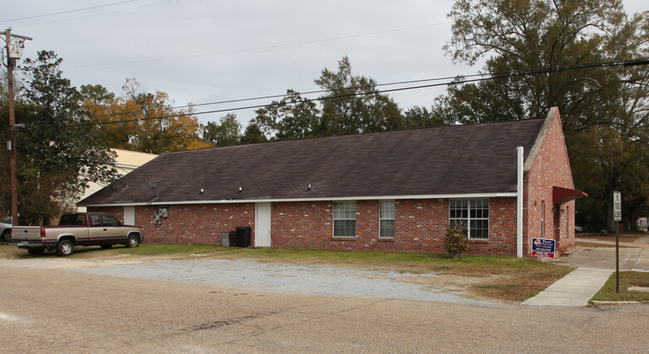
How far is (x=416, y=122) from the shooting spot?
69.4 m

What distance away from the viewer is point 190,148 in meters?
59.4

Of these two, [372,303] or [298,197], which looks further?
[298,197]

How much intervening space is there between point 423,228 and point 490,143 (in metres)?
5.33

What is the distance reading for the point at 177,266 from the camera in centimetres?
1871

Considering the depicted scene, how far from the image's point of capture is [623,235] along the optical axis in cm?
5198

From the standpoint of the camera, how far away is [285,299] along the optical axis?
37.2 ft

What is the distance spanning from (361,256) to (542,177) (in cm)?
820

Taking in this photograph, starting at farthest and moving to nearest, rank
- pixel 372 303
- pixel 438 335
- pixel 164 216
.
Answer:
1. pixel 164 216
2. pixel 372 303
3. pixel 438 335

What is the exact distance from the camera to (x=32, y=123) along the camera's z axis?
31.6m

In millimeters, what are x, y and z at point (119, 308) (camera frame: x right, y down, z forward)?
(-3679, 2360, 9879)

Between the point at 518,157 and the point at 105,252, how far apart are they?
1764 cm

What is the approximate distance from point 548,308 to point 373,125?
5414 centimetres

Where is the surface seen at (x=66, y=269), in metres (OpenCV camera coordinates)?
(-8.35, 2.99, 17.80)

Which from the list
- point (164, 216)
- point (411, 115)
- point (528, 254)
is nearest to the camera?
point (528, 254)

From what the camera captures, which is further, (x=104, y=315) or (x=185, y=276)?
(x=185, y=276)

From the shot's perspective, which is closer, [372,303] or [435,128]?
[372,303]

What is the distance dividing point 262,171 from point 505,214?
42.8ft

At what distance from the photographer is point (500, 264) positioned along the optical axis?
1830 cm

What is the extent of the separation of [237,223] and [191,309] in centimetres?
1696

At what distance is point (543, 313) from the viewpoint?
9923 millimetres

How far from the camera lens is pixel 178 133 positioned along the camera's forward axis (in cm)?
5986

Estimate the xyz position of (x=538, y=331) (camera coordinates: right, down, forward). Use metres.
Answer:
(3.19, 2.30, 8.21)
